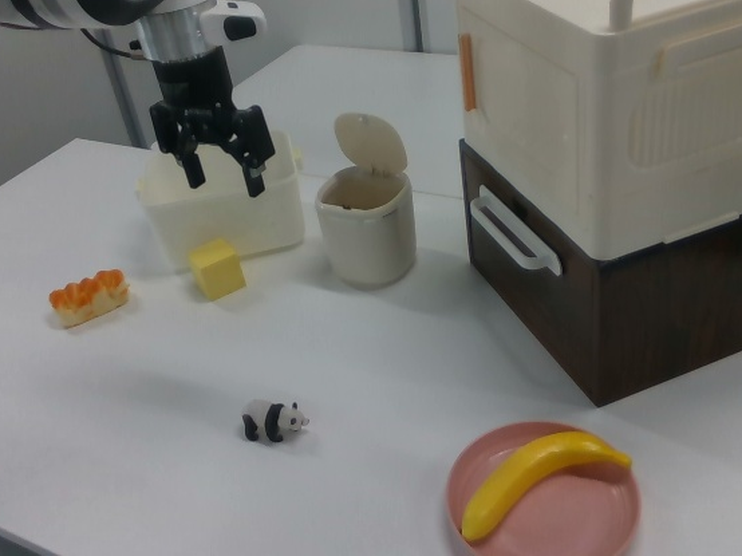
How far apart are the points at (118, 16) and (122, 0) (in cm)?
1.6
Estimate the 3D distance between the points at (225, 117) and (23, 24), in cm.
20.9
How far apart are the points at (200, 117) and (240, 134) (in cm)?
4.7
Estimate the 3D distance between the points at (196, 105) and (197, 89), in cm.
1.7
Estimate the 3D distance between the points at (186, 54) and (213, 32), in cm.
3.4
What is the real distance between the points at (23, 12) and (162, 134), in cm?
21.6
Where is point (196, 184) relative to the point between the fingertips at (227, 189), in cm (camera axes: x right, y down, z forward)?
-3.9, -0.7, 1.6
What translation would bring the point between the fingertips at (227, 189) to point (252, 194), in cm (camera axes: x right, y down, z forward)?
3.5, 0.8, -3.3
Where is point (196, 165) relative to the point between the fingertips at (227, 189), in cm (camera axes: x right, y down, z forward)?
-3.8, -2.9, 1.1
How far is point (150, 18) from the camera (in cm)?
79.1
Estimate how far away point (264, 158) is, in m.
0.872
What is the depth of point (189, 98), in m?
0.839
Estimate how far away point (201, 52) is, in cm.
83.0
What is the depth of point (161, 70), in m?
0.831
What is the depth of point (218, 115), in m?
0.862
